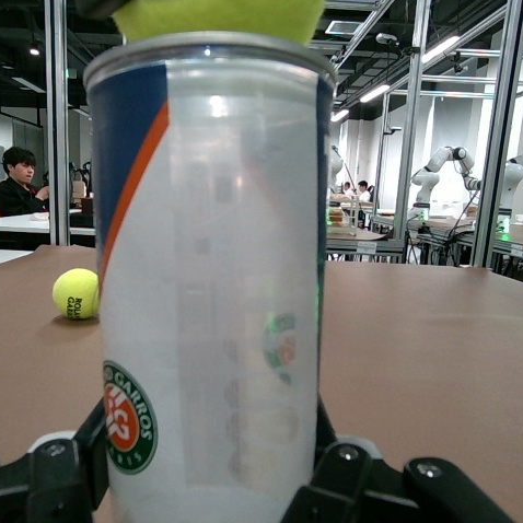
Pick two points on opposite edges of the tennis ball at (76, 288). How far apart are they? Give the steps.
Actual size: about 6.7 cm
Edge pixels: (76, 268), (76, 318)
Size in pixels = 318 - 268 = 50 px
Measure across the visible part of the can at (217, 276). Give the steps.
Actual size: about 5.8 cm
Edge pixels: (101, 278), (322, 275)
Size in pixels = sqrt((322 - 101)^2 + (278 - 275)^2) = 221 px
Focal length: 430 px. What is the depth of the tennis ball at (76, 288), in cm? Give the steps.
Depth = focal length * actual size / size in pixels = 430 * 6.7 / 50 = 57.6 cm
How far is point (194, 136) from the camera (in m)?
0.096
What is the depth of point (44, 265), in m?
0.916
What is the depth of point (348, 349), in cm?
50.9
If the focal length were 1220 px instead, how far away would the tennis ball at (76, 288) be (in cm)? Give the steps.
Depth = focal length * actual size / size in pixels = 1220 * 6.7 / 50 = 163.5 cm
